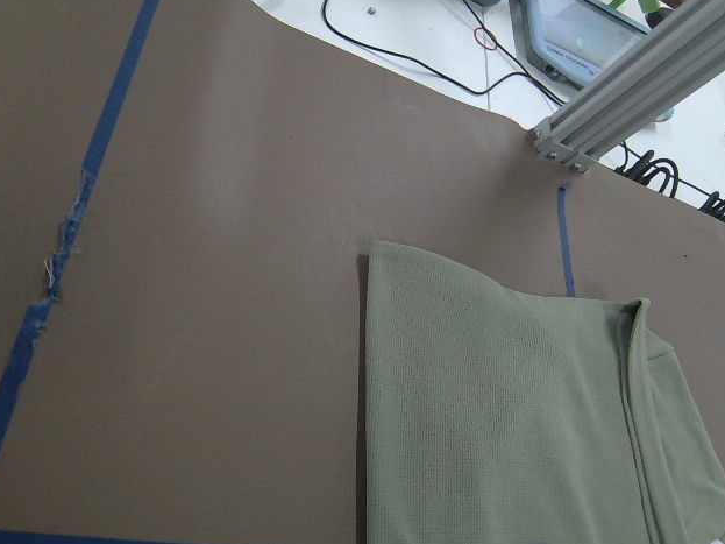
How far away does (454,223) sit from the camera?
1.498 feet

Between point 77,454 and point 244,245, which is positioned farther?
point 244,245

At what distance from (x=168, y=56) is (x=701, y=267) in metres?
0.59

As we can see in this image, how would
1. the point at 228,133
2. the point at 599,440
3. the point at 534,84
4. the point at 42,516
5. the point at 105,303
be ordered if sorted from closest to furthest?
the point at 42,516 < the point at 105,303 < the point at 228,133 < the point at 599,440 < the point at 534,84

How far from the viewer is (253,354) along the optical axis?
33.1cm

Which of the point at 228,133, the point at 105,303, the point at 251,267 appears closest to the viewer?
the point at 105,303

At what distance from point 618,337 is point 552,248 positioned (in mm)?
100

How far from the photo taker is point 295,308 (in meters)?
0.36

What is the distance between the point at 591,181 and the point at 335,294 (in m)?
0.35

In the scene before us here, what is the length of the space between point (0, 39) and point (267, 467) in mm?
312

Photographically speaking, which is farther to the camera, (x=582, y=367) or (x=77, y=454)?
(x=582, y=367)

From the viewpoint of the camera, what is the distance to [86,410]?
0.911 ft

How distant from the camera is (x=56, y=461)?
263mm

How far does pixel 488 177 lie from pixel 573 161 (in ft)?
0.36

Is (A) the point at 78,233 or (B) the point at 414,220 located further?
(B) the point at 414,220

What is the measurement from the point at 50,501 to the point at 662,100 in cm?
53.0

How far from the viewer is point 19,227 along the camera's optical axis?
299 mm

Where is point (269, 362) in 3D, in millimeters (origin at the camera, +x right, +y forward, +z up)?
(-57, 334, -56)

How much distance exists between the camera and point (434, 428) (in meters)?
0.37

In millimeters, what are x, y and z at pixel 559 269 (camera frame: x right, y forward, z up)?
(180, 495, 2)

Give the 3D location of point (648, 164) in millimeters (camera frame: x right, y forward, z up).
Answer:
(380, 719, 142)

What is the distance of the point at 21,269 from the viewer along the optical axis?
29.1cm

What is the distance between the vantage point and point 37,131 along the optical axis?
326 millimetres
